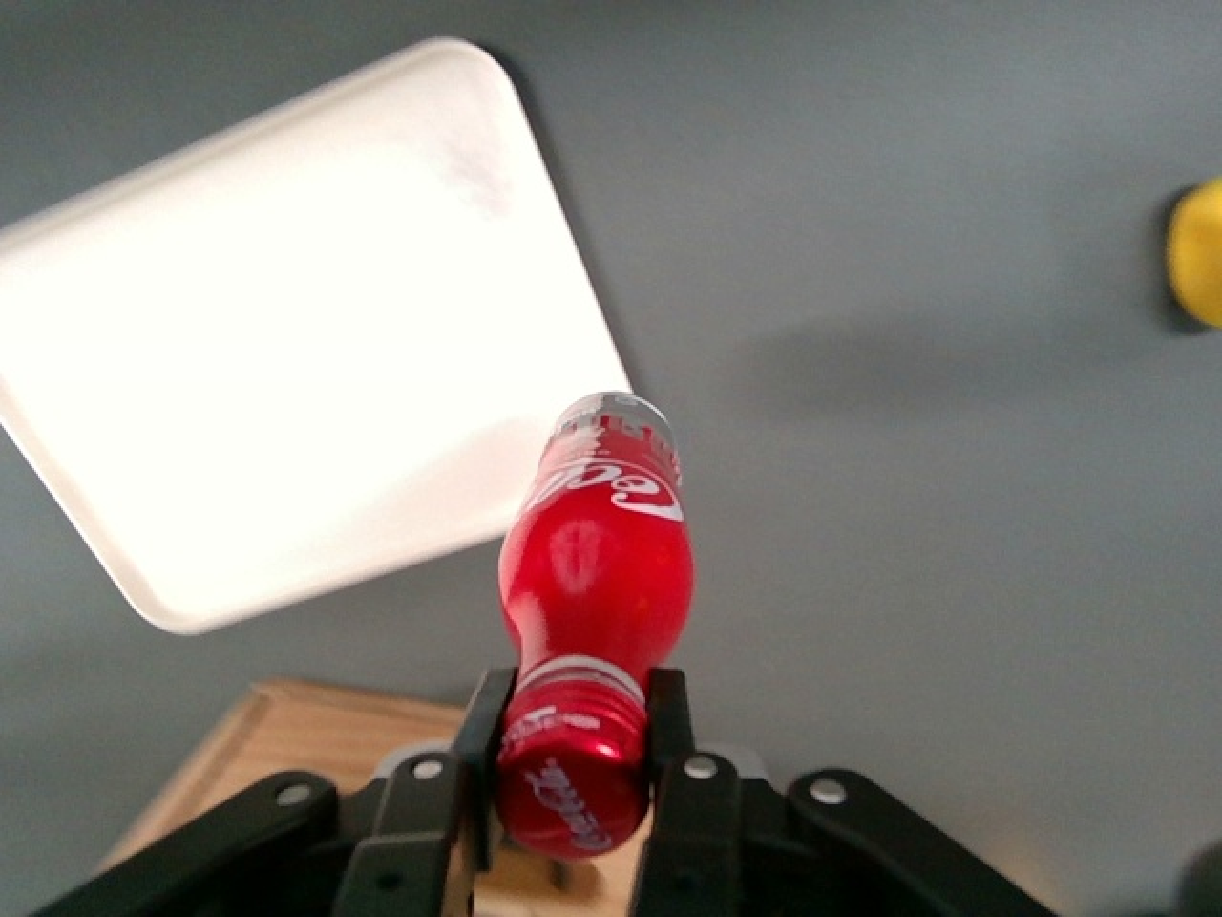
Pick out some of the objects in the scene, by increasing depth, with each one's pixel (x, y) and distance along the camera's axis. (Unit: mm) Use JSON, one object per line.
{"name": "white plastic tray", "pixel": [331, 339], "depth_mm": 434}
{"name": "wooden board", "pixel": [340, 734], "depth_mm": 499}

